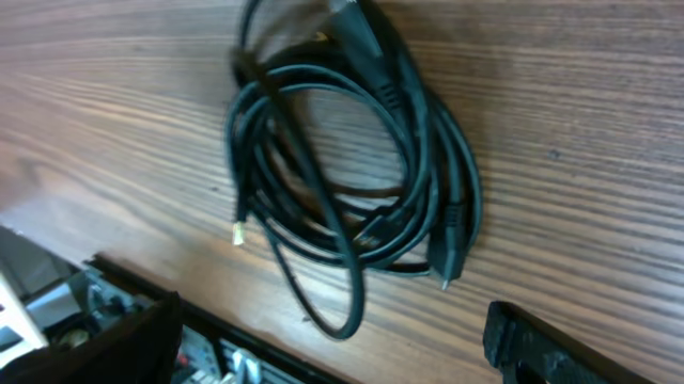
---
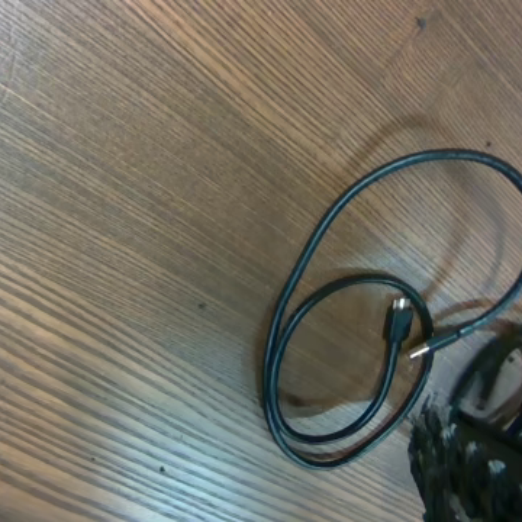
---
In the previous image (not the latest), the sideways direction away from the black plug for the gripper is left.
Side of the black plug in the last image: right.
